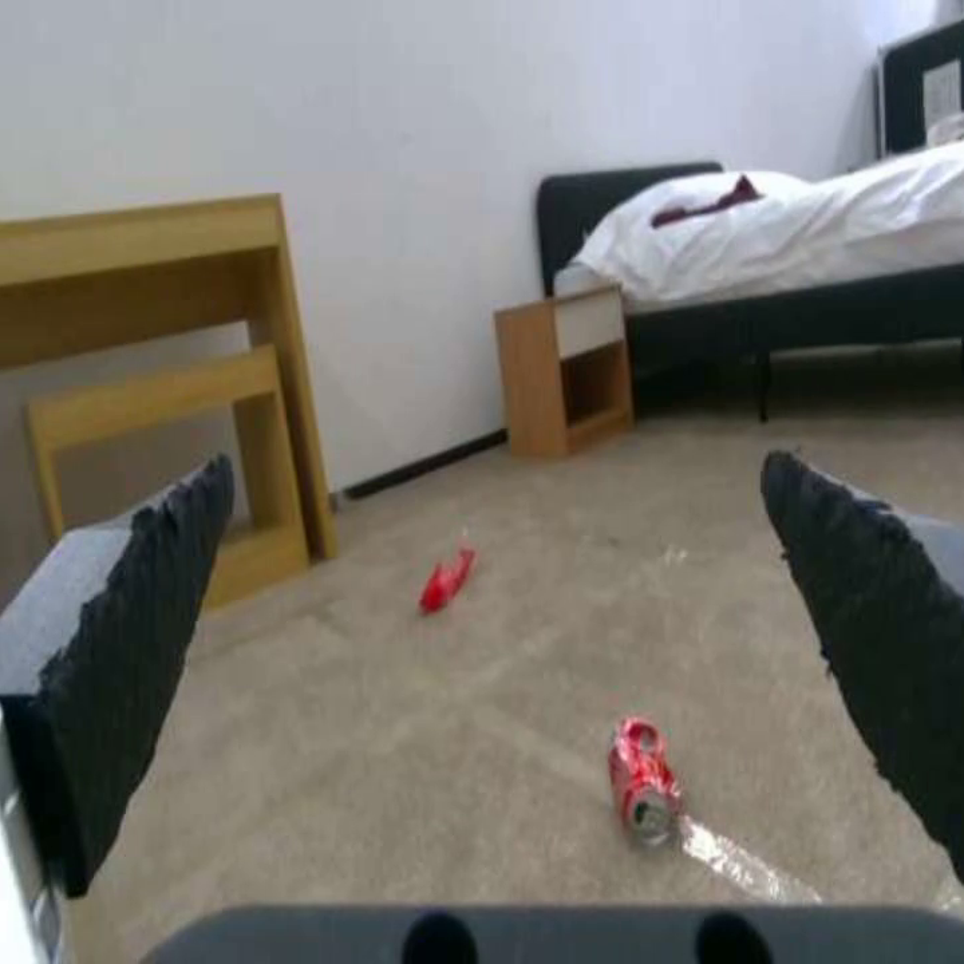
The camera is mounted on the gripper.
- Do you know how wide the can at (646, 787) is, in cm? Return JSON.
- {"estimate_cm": 7.0}
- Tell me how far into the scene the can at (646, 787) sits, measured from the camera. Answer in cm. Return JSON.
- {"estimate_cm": 71.7}
